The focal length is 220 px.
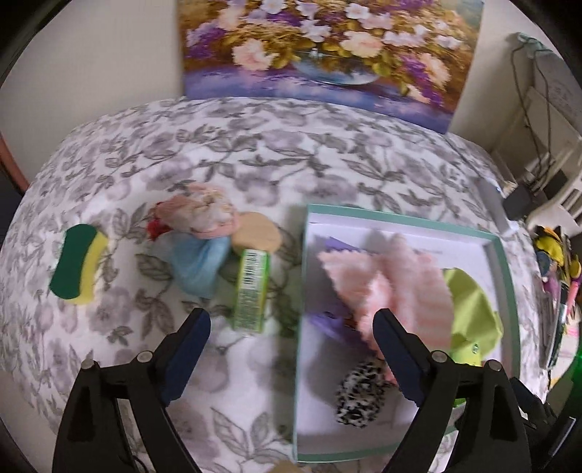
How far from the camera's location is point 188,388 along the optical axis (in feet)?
0.52

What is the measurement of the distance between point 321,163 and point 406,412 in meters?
0.31

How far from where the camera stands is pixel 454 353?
0.511 feet

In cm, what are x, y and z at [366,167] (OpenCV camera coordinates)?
(10.9, -11.8, 29.0)

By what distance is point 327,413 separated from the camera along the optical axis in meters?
0.15

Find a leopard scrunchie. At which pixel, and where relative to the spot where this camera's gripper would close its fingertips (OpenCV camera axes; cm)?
(359,392), offset (5.3, 7.3, 0.7)

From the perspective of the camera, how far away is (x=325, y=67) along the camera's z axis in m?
0.31

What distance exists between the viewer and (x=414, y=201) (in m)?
0.27

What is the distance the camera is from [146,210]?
24.0 cm

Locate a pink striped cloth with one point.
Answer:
(396, 284)

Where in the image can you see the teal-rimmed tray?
[301,291]

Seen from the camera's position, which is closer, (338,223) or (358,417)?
(358,417)

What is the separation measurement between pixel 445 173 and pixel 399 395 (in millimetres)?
353

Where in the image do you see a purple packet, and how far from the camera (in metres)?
(327,320), 0.159 metres

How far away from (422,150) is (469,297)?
27.9 centimetres

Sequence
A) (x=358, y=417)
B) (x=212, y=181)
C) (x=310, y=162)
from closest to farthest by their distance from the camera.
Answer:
(x=358, y=417) → (x=212, y=181) → (x=310, y=162)

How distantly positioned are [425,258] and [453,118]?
470mm

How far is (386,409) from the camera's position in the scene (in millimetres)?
155

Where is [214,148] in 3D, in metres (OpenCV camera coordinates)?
(-0.106, -0.142, 0.276)

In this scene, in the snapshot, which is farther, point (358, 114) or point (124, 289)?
point (358, 114)

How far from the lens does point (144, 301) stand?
0.19m

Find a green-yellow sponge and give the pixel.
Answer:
(76,269)

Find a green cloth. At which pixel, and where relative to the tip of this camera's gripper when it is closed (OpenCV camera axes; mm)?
(469, 302), offset (194, 22, 48)
